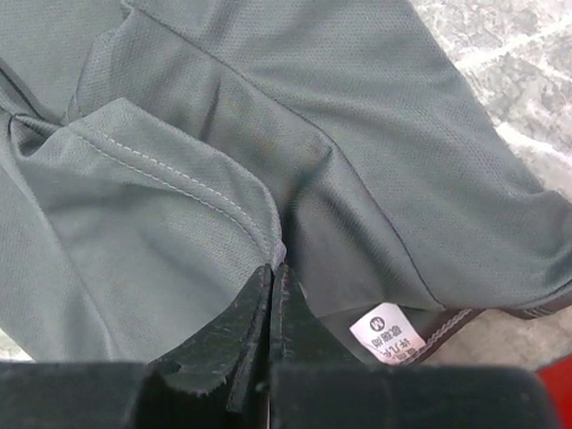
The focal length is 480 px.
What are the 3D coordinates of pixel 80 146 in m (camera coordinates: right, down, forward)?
(-0.078, -0.026, 0.182)

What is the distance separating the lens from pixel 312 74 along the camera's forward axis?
0.631 ft

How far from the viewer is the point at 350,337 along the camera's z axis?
0.229 m

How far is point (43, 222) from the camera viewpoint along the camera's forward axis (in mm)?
207

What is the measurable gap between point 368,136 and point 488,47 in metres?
0.065

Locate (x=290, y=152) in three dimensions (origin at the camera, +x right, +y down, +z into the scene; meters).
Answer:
(0.002, -0.025, 0.199)

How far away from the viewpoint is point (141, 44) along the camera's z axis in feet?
0.602

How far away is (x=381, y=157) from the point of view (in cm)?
19.2

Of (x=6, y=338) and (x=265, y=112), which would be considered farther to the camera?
(x=6, y=338)

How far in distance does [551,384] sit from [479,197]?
10.3cm

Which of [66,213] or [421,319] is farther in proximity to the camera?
[421,319]

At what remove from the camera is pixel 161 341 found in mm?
211

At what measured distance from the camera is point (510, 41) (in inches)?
7.80

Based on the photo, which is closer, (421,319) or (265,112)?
(265,112)

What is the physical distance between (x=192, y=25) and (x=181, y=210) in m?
0.072

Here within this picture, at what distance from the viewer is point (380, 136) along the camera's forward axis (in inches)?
7.46

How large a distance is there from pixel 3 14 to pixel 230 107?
0.333ft

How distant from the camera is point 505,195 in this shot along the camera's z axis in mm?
179

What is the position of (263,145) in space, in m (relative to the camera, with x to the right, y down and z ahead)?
(-0.009, -0.029, 0.200)

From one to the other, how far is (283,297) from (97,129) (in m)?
0.111

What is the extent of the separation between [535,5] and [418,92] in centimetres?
6.2
